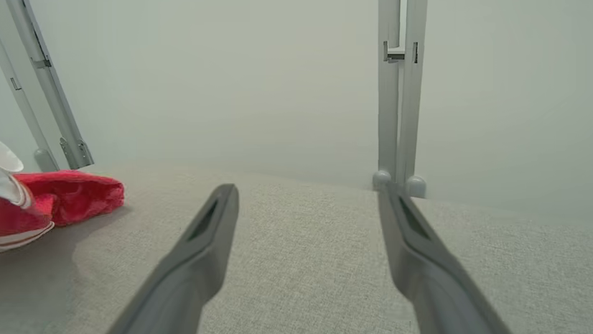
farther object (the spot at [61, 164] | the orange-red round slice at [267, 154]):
no orange-red round slice visible
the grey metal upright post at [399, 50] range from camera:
62.4 centimeters
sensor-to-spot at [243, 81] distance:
79.4 centimeters
